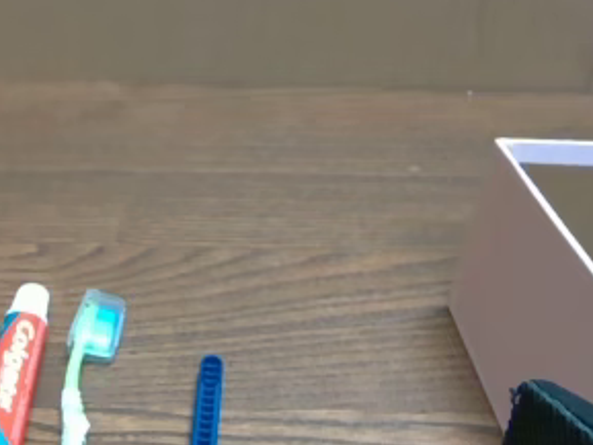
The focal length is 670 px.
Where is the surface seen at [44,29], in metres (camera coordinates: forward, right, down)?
(0.551, -0.222, -0.170)

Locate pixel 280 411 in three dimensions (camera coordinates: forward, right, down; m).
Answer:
(0.311, -0.009, 0.085)

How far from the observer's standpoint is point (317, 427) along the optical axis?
307 millimetres

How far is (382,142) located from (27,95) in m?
0.305

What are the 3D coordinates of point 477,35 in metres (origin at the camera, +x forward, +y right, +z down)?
(0.617, 0.159, -0.168)

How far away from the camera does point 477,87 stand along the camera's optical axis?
647 mm

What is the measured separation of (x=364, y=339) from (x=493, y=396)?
0.064m

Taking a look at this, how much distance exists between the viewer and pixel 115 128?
1.697 ft

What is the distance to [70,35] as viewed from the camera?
0.559 m

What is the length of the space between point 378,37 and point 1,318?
16.31 inches

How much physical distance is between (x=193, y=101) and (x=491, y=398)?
0.349m

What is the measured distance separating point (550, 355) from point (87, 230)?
261 millimetres

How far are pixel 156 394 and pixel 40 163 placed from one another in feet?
0.762

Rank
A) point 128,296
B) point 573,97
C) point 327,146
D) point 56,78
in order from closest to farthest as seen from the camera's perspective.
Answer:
point 128,296 → point 327,146 → point 56,78 → point 573,97

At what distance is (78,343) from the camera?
0.314 m

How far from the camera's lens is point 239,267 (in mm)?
392

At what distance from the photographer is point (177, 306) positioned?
357 millimetres

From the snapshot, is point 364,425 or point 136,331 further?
point 136,331

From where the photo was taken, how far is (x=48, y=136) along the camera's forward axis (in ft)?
1.629

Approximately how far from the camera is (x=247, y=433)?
29.9 cm

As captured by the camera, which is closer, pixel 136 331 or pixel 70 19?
pixel 136 331

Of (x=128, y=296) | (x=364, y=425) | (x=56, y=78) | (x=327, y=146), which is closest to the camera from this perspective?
(x=364, y=425)

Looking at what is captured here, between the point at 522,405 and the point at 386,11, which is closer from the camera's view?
the point at 522,405
